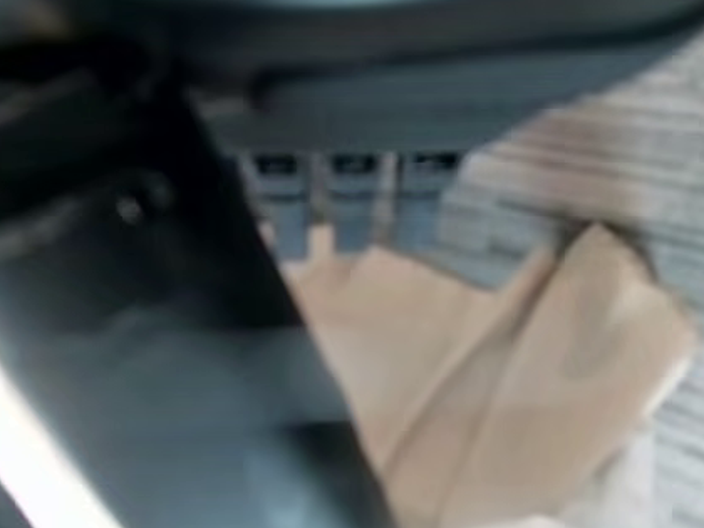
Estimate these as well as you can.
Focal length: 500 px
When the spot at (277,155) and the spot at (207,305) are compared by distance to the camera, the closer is the spot at (207,305).
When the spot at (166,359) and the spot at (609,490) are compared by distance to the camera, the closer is the spot at (166,359).
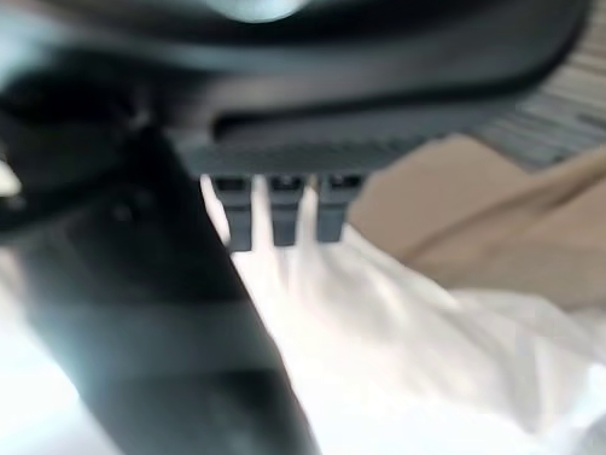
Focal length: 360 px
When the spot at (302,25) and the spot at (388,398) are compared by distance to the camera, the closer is the spot at (302,25).
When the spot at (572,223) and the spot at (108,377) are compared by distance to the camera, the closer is the spot at (108,377).
